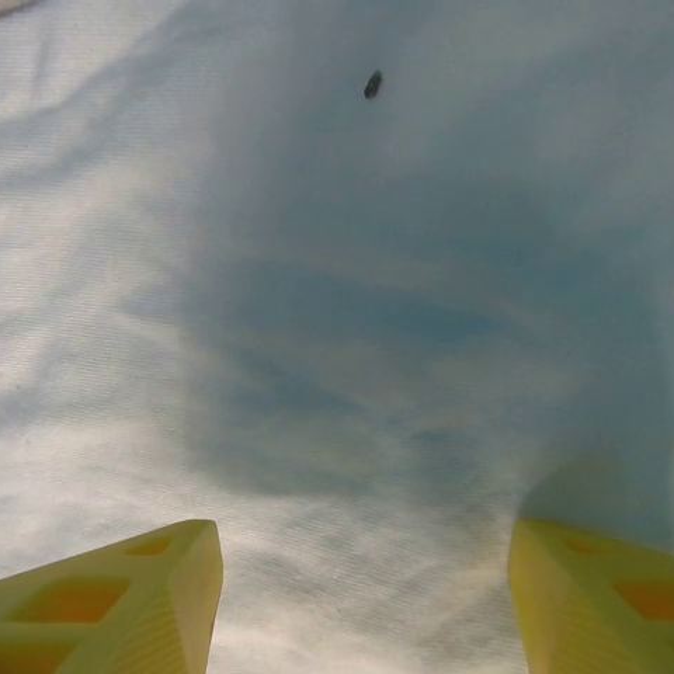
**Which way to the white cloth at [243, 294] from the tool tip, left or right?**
Left.

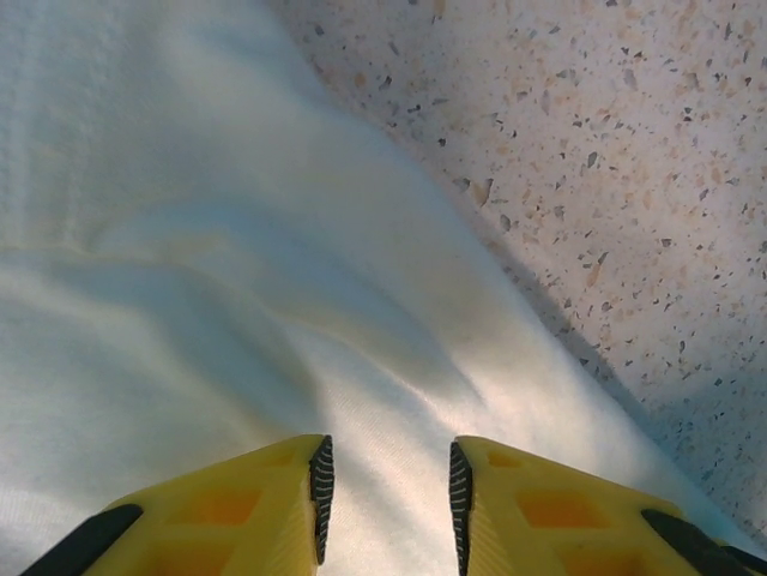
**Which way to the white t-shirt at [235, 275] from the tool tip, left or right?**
Left.

